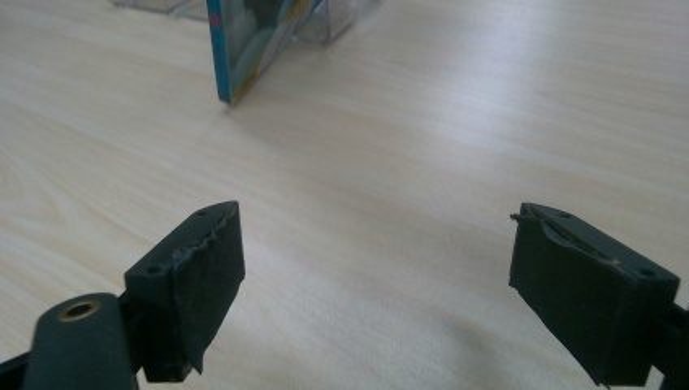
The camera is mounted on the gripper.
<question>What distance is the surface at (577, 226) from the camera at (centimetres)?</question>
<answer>7.9</answer>
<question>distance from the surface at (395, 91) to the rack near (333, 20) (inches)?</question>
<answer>3.5</answer>
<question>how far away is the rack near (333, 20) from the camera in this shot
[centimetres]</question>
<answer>26.1</answer>
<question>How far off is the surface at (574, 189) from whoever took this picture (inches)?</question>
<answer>6.3</answer>
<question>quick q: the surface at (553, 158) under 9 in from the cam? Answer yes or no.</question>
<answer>Yes</answer>
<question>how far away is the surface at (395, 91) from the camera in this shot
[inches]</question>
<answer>8.6</answer>
